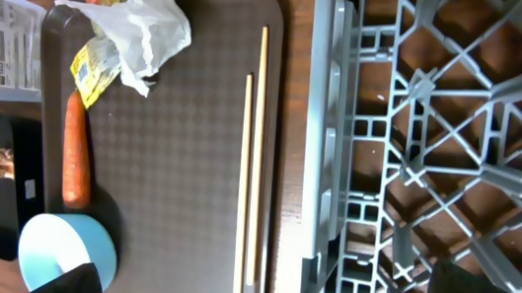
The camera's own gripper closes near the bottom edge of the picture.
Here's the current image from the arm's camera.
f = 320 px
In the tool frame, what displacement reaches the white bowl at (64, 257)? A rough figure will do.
26 centimetres left, 20 centimetres down, 25 centimetres forward

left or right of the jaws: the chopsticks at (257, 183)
left

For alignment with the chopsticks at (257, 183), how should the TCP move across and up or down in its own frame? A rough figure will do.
1 centimetre left / 6 centimetres down

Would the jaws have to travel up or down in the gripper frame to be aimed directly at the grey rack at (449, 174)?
down

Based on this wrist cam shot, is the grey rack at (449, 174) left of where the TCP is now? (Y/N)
N

